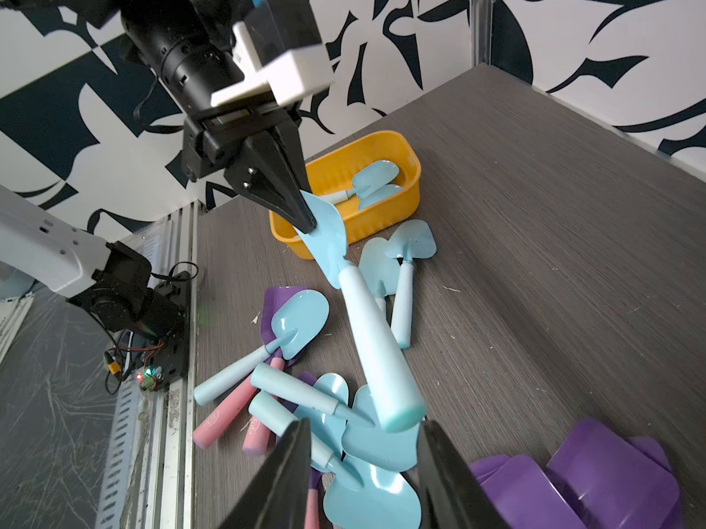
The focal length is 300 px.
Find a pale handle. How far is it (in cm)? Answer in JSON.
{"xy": [398, 399], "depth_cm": 13.2}
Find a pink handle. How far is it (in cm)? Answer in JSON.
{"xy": [257, 438], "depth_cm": 32.7}
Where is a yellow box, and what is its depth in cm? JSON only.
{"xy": [332, 170], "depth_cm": 53.8}
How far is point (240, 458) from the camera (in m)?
0.353
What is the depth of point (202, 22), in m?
0.236
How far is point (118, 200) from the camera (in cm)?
64.4
